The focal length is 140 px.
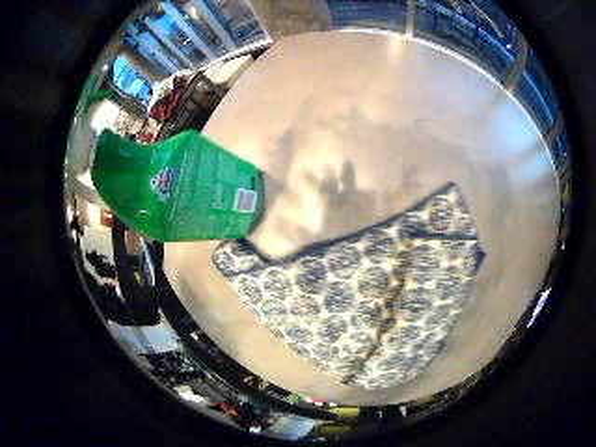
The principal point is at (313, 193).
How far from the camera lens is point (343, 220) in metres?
0.165

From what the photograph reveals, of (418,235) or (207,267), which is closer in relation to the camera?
(418,235)

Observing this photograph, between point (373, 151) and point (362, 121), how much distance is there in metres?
0.052

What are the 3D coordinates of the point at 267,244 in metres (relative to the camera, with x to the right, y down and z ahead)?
(-0.073, 0.081, 0.178)

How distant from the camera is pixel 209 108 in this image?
1464 millimetres

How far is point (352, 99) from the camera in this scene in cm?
20.7

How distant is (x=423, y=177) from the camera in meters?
0.153

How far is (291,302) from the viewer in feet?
0.414

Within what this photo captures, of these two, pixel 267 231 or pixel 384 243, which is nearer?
pixel 384 243

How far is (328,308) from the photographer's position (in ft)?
0.380

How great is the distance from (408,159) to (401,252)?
0.115 metres

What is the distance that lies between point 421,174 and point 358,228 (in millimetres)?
106

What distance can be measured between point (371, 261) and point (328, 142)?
0.533 ft

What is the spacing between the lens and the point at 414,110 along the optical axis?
0.580ft

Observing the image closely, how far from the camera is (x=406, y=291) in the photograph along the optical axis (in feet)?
0.344

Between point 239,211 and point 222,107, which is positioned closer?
point 239,211

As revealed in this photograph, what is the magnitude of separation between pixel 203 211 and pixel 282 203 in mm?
100

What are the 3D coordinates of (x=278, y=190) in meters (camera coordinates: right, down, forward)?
(-0.059, 0.007, 0.196)

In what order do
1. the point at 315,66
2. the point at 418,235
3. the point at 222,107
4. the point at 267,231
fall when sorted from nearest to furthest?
the point at 418,235
the point at 267,231
the point at 315,66
the point at 222,107

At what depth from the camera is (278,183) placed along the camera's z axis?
0.653 ft

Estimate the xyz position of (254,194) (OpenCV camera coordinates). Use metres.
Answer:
(-0.089, 0.012, 0.180)

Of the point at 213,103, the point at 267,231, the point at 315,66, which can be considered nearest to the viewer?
the point at 267,231

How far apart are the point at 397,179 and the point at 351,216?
0.243 feet
